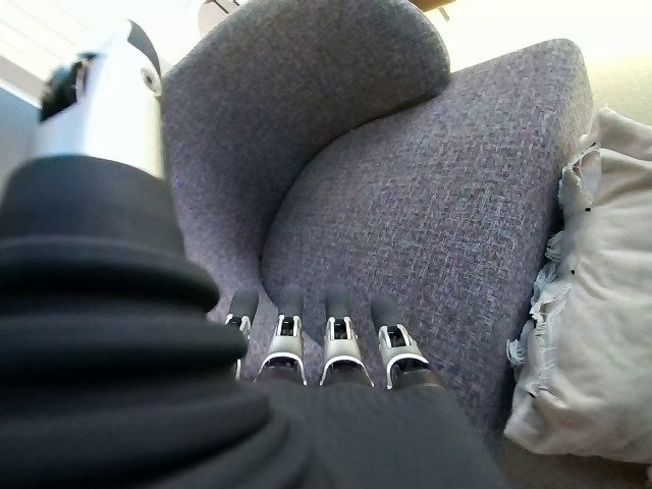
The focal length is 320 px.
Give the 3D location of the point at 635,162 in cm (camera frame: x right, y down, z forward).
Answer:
(36.9, -7.0, 36.2)

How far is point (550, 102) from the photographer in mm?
440

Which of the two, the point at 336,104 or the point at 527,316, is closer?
the point at 527,316

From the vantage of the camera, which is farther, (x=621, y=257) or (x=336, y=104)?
(x=336, y=104)

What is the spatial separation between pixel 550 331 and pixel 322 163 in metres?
0.542

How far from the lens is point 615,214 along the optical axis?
364 millimetres

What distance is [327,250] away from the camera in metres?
0.585

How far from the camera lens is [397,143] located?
59.4cm

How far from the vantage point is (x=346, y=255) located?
0.540 meters

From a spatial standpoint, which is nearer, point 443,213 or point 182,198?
point 443,213

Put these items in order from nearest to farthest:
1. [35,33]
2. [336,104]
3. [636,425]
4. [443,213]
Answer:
[636,425] → [443,213] → [336,104] → [35,33]

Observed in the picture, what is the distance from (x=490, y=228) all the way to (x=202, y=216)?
0.568 meters

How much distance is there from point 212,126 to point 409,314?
0.612 m

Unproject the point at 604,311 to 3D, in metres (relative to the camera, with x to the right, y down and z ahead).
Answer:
(0.311, 0.089, 0.337)

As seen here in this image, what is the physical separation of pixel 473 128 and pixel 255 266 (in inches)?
20.06

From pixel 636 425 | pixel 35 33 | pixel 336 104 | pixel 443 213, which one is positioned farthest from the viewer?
pixel 35 33

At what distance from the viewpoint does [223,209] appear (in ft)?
2.522

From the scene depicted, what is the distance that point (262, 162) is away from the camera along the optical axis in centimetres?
81.4

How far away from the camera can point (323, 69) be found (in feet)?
2.170

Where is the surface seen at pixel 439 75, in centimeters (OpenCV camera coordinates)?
(24.7, -27.1, 58.7)

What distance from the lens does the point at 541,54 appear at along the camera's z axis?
487 millimetres

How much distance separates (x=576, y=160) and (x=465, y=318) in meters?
0.250

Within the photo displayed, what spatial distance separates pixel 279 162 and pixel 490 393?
0.645 m
